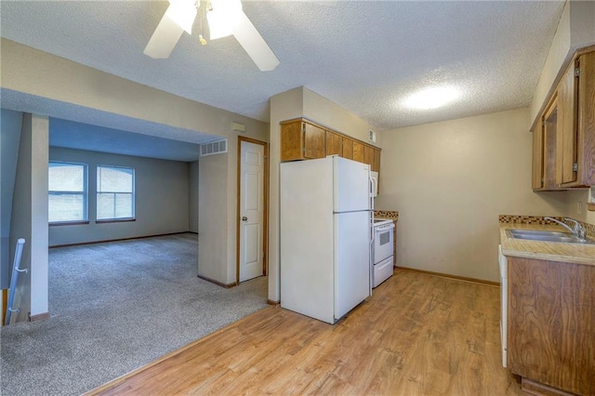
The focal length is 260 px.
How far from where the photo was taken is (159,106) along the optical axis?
9.64ft

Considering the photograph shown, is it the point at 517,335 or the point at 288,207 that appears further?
the point at 288,207

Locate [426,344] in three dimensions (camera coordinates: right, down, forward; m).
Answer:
(1.15, 1.31, 2.30)

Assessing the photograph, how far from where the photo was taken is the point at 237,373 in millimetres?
1927

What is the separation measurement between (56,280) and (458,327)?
554 centimetres

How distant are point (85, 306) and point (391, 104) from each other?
4568mm

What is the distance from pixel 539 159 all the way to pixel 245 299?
3964 millimetres

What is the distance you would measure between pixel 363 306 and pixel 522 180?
287 centimetres

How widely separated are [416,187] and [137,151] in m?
6.76

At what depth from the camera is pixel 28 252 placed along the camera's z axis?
106 inches

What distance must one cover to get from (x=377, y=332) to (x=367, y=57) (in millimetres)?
2566

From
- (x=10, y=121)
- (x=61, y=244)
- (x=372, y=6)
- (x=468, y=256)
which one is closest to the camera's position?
(x=372, y=6)

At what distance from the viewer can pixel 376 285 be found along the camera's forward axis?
147 inches

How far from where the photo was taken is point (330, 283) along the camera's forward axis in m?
2.65

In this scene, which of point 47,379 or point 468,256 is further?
point 468,256

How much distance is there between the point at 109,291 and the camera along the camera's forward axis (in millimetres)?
3543

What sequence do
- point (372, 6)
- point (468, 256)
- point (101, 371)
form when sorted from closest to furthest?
point (372, 6) < point (101, 371) < point (468, 256)

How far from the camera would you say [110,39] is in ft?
6.60

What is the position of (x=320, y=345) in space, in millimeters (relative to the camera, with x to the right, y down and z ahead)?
(203, 1314, 2287)

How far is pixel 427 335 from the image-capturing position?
2.45m

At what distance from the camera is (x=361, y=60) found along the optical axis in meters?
2.30

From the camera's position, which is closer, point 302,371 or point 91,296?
point 302,371

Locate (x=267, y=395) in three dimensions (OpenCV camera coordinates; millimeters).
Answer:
(-201, 1314, 1706)
